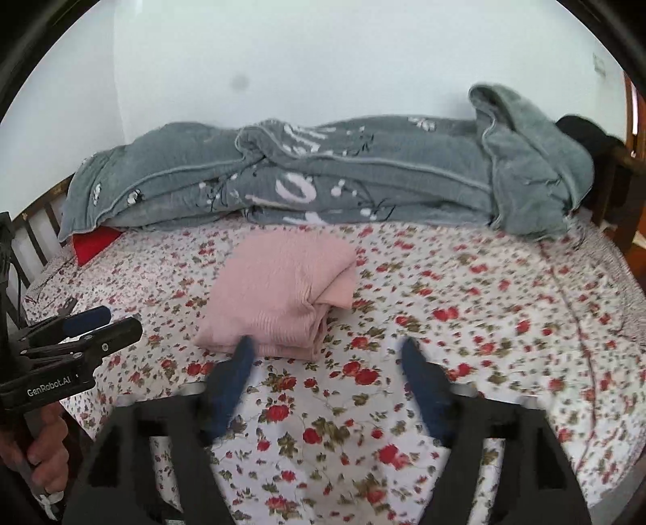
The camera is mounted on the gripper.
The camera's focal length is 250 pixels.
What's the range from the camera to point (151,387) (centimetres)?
25.2

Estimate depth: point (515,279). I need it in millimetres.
352

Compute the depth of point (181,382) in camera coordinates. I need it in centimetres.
25.8

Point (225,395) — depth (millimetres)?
71

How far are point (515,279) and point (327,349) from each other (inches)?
13.7

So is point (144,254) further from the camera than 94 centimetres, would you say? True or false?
false

